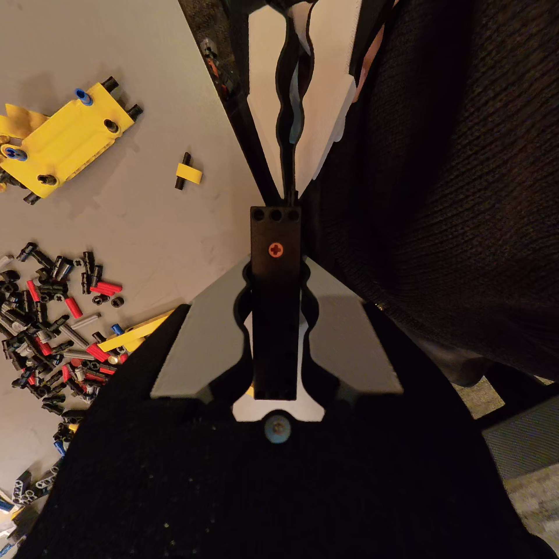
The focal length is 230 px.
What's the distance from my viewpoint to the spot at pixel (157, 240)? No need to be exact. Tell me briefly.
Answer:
From the lens, the spot at pixel (157, 240) is about 0.17 meters away.
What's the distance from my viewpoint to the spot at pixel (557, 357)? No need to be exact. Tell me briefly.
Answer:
From the lens, the spot at pixel (557, 357) is about 0.17 meters away.
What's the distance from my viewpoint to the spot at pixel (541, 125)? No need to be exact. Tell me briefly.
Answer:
From the lens, the spot at pixel (541, 125) is about 0.11 meters away.
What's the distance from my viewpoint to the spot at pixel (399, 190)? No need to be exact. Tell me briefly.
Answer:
From the lens, the spot at pixel (399, 190) is about 0.18 meters away.
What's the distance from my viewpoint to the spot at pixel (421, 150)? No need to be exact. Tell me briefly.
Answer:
From the lens, the spot at pixel (421, 150) is about 0.16 meters away.
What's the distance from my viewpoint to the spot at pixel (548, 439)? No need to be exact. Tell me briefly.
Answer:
From the lens, the spot at pixel (548, 439) is about 0.28 meters away.
